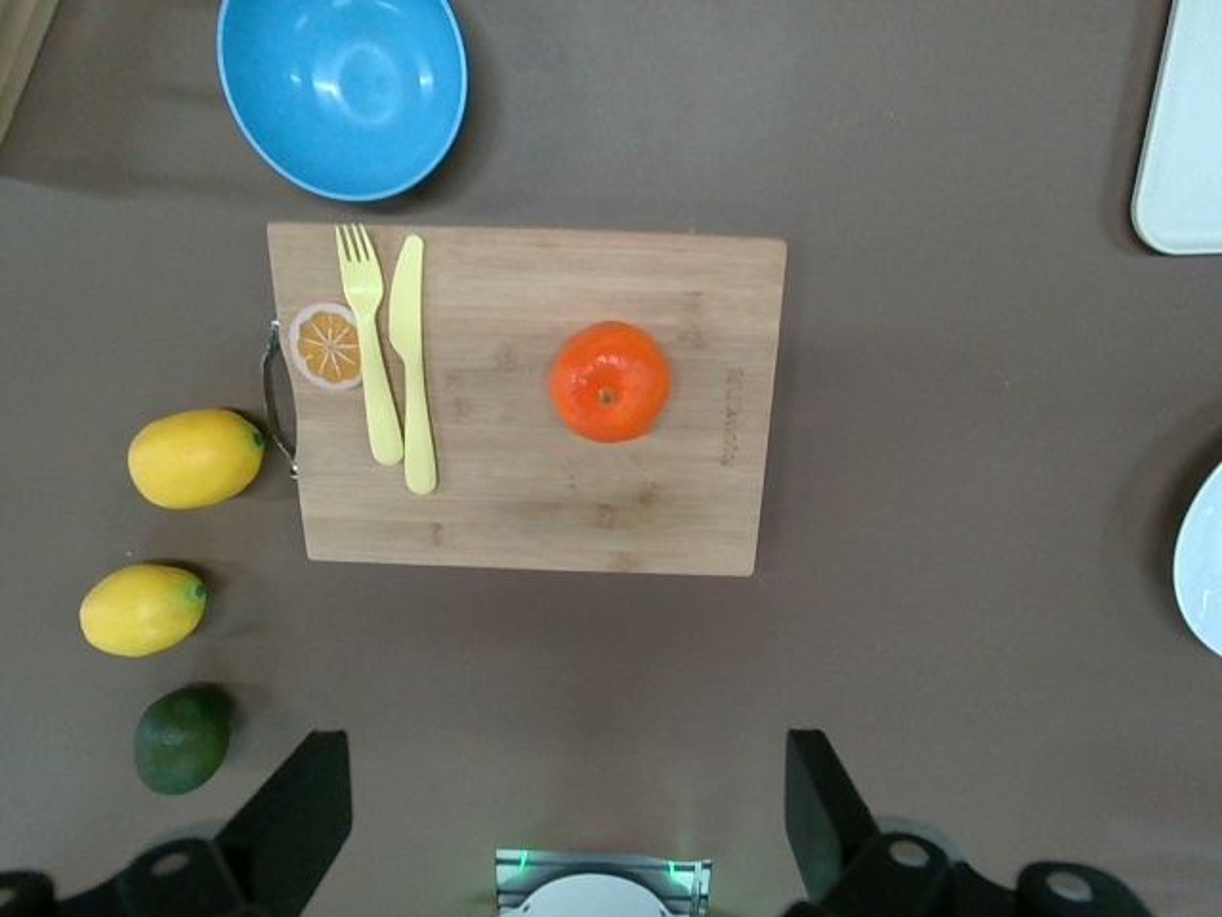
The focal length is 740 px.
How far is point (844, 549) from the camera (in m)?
0.55
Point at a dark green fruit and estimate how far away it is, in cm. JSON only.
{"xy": [184, 738], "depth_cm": 55.8}
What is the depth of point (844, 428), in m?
0.52
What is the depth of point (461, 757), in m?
0.62
